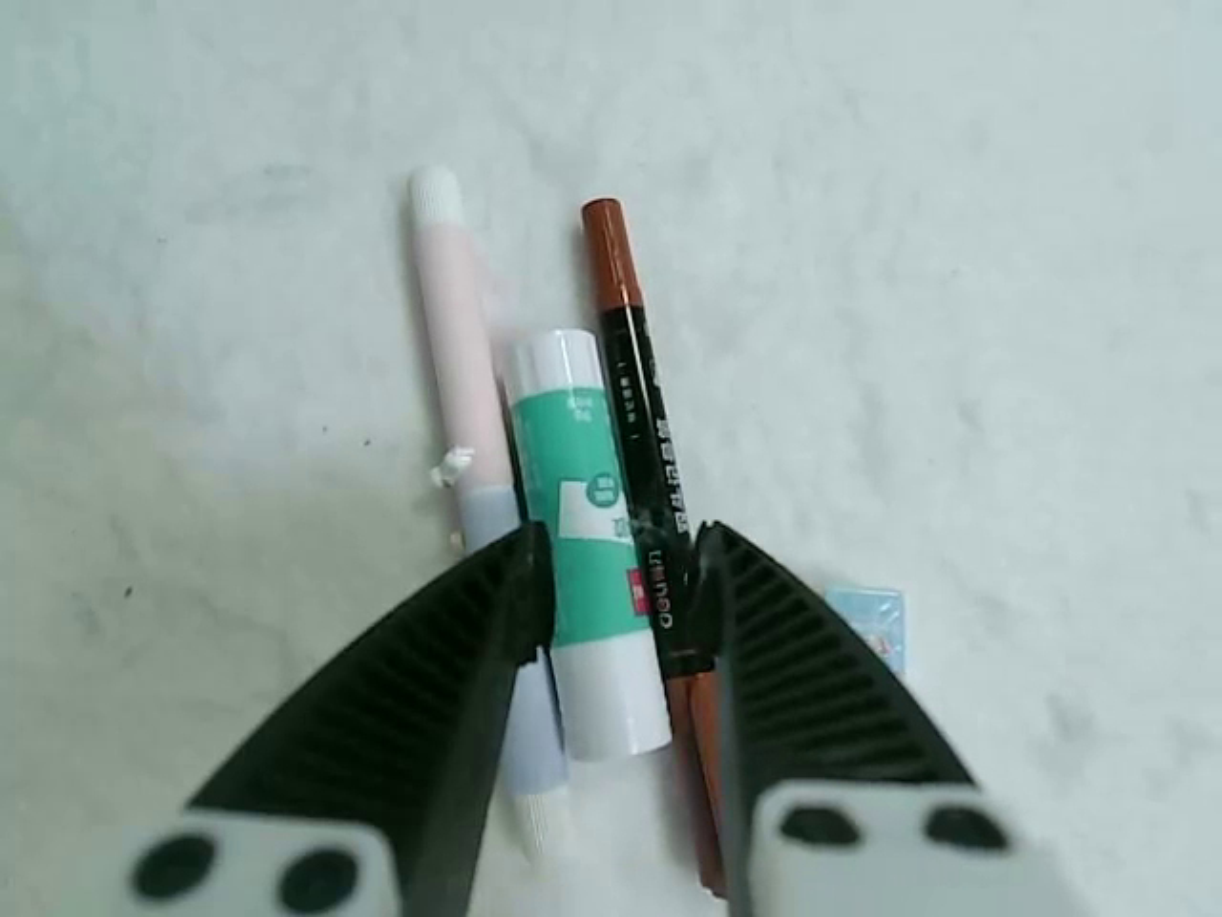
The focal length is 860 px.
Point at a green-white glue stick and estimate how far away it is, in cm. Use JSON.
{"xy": [581, 478], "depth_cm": 16.9}
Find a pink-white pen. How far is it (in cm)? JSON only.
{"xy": [455, 344], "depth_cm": 18.5}
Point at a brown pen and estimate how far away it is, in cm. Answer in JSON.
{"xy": [621, 323], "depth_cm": 18.3}
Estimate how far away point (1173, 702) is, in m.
0.18
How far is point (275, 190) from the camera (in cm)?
19.6
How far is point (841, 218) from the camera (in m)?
0.20
